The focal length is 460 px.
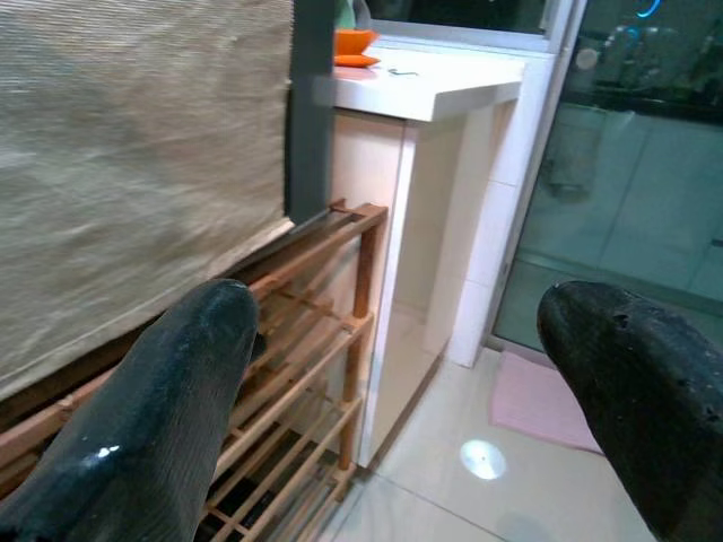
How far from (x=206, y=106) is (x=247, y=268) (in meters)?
0.163

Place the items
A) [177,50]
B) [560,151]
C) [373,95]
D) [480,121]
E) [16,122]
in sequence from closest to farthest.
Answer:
[16,122] < [177,50] < [373,95] < [480,121] < [560,151]

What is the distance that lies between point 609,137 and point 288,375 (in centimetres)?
95.7

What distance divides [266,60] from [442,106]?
0.290 m

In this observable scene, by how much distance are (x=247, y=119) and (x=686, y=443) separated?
35.4cm

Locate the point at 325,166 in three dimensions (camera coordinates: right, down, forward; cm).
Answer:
(-3.9, -11.4, 51.7)

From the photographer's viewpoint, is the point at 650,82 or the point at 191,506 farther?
the point at 650,82

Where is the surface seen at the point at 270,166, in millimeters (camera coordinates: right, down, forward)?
(-80, -89, 404)

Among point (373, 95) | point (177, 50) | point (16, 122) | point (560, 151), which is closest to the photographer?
point (16, 122)

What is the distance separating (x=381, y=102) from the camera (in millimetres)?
578

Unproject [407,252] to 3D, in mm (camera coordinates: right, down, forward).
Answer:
(73, -22, 709)

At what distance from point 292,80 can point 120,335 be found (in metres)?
0.253

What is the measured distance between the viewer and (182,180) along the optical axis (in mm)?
312

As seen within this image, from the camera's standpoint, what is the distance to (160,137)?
28.8cm

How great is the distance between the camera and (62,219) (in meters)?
0.247

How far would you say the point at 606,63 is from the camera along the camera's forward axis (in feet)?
3.349

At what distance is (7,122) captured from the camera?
0.214m

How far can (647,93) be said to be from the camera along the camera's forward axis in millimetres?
1015

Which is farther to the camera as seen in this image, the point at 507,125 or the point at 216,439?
the point at 507,125

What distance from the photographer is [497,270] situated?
1.138 m

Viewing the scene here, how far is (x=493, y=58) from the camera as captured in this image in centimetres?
98.6
